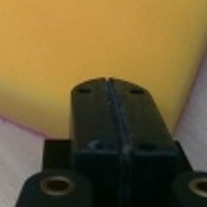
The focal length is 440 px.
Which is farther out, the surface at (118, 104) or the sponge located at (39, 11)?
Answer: the sponge located at (39, 11)
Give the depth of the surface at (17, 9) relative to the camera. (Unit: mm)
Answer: 131 mm
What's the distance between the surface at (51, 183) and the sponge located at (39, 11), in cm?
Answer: 7.1 cm
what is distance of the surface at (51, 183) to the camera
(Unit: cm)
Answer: 7.2 cm
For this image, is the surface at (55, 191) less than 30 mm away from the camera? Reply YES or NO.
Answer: NO
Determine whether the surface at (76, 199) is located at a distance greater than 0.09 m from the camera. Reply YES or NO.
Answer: NO
